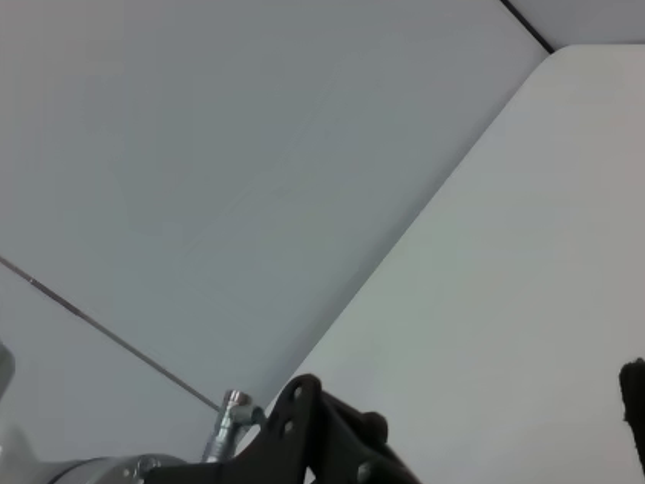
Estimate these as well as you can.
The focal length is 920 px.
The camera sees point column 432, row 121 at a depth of 30.4 inches.
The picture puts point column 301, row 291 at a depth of 30.1 inches.
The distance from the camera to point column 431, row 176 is 30.8 inches.
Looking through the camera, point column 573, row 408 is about 19.8 inches away.
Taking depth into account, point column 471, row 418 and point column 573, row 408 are 3.1 inches apart.
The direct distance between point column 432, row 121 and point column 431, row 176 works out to 1.8 inches.
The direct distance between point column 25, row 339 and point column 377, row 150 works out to 12.4 inches.
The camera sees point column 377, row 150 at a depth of 30.0 inches.
